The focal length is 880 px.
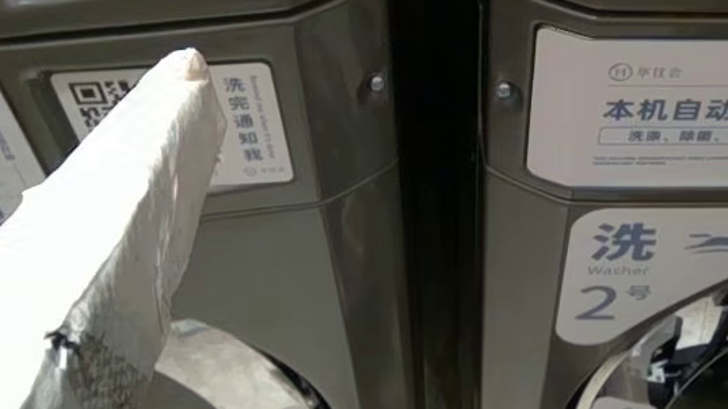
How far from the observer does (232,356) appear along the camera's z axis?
616 millimetres

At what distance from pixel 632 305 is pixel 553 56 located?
0.22 meters

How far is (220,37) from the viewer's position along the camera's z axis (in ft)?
1.29

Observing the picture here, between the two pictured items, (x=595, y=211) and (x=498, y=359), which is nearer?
(x=595, y=211)

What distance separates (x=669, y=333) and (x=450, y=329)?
0.20m

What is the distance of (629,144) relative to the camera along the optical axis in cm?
43.6

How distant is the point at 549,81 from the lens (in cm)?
41.5

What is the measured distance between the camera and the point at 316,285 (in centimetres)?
55.3

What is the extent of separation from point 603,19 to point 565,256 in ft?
0.59

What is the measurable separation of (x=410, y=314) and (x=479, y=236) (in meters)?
0.10

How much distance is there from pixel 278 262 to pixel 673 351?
281mm

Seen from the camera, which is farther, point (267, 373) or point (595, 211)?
point (267, 373)

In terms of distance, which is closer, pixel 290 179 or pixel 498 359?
pixel 290 179

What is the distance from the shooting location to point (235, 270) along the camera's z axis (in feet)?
1.75

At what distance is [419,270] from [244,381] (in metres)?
0.14

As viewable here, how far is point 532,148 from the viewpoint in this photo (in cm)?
45.6

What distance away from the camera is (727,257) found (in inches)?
20.00

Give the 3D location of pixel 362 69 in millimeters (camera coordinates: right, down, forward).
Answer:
(0, -65, 432)

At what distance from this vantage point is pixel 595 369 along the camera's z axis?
2.052 ft

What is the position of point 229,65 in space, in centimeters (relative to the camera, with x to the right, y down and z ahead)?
(-5.9, -6.2, 40.7)

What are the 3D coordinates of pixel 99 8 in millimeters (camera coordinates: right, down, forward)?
(-107, -81, 378)
